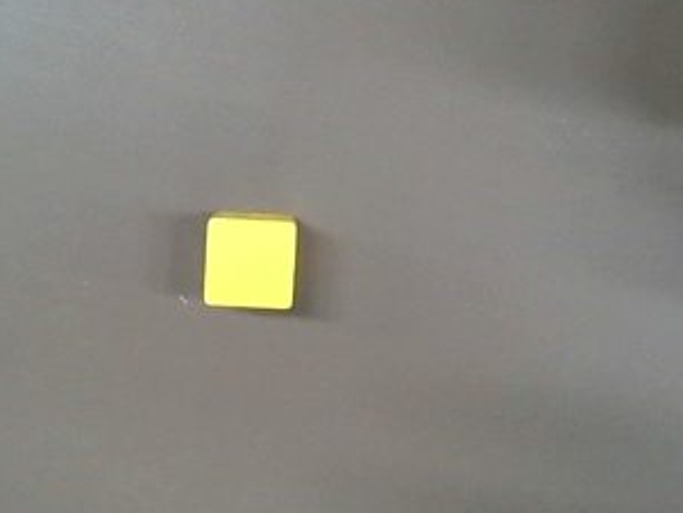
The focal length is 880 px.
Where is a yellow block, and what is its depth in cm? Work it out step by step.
Pixel: (250, 250)
Opposite edges: (248, 308), (252, 213)
Size in pixels = √((252 - 248)² + (308 - 213)²) = 95 px
Actual size ≈ 5.3 cm
Distance = focal length · actual size / size in pixels = 880 · 5.3 / 95 = 49.1 cm
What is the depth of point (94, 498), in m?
0.553
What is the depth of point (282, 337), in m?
0.541
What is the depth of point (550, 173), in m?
0.529
